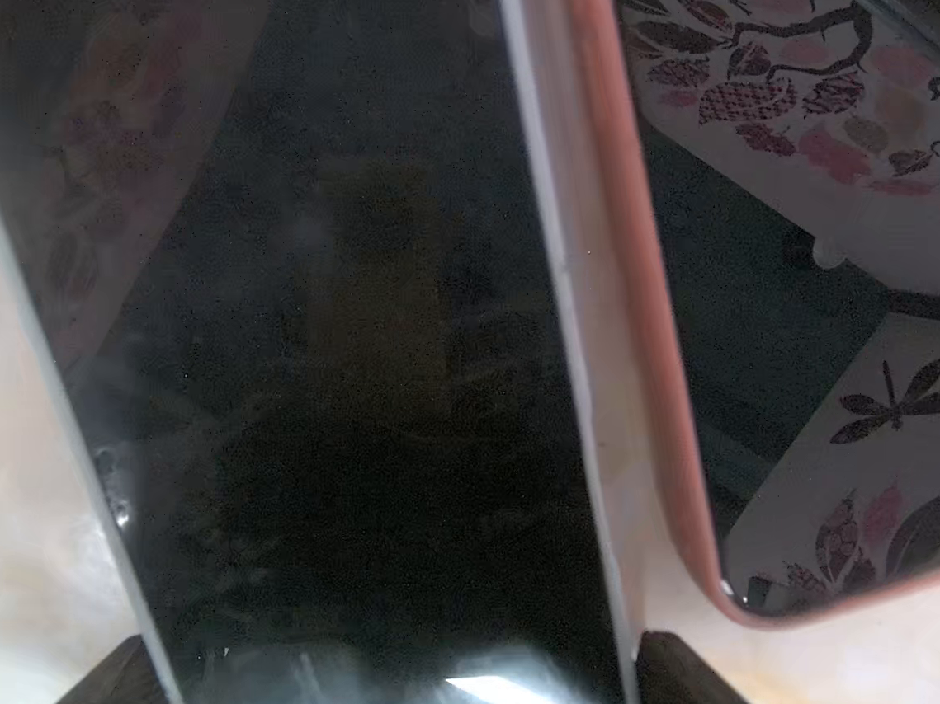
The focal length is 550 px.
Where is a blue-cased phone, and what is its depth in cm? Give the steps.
Pixel: (324, 309)
Endpoints: (55, 383), (553, 282)
Apparent size = sqrt((553 - 55)^2 + (383 - 282)^2) = 508 px
Actual size ≈ 6.9 cm
Distance = focal length * actual size / apparent size = 550 * 6.9 / 508 = 7.5 cm
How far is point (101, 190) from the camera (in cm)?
7.0
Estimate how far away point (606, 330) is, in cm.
8.8
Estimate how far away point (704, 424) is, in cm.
8.5
